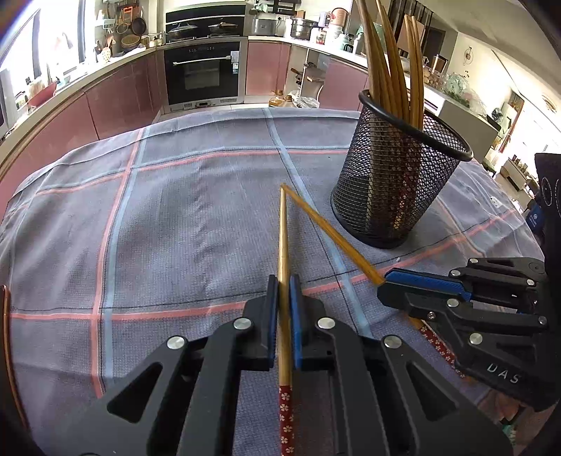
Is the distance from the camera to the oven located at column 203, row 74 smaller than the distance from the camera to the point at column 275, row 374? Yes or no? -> No
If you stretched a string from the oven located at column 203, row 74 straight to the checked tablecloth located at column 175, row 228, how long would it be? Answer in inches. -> 87.7 inches
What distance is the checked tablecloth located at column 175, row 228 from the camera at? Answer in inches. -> 5.7 inches
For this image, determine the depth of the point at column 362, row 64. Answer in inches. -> 28.1 inches
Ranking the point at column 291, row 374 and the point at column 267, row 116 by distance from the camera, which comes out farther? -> The point at column 267, row 116
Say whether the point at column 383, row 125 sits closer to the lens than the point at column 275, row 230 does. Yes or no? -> Yes
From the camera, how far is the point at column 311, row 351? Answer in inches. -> 2.7 inches
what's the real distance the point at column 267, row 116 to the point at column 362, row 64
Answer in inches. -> 32.8 inches
